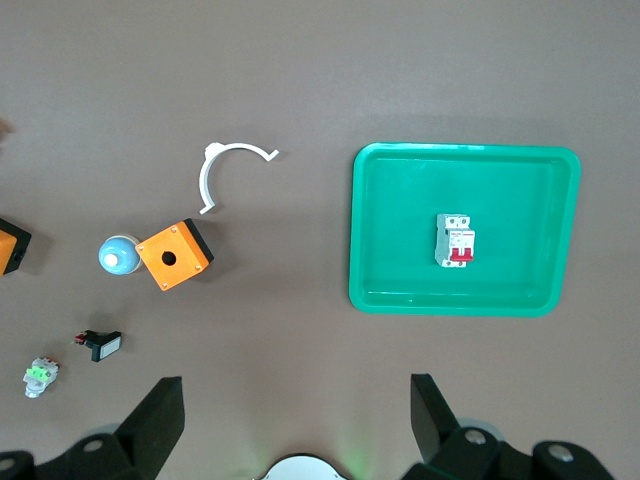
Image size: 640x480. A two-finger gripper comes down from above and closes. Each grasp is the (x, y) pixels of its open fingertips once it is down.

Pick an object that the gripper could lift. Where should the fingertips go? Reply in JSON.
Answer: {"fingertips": [[206, 140], [223, 162]]}

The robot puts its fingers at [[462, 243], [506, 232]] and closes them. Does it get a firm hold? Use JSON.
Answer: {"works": false, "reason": "finger_hits_object"}

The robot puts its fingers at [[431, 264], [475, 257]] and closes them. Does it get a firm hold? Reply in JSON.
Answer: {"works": true}

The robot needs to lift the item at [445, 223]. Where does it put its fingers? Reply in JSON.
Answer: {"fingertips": [[430, 252], [478, 229]]}

